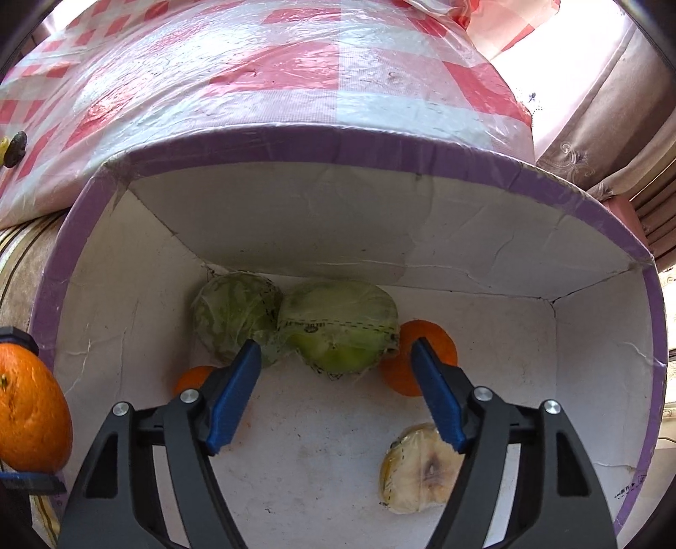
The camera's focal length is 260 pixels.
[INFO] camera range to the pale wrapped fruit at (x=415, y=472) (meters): 0.109
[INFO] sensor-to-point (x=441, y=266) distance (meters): 0.144
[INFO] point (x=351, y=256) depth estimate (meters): 0.139
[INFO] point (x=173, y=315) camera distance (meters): 0.129
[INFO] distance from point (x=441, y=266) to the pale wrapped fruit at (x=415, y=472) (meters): 0.121
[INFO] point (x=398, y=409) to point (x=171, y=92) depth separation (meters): 0.069
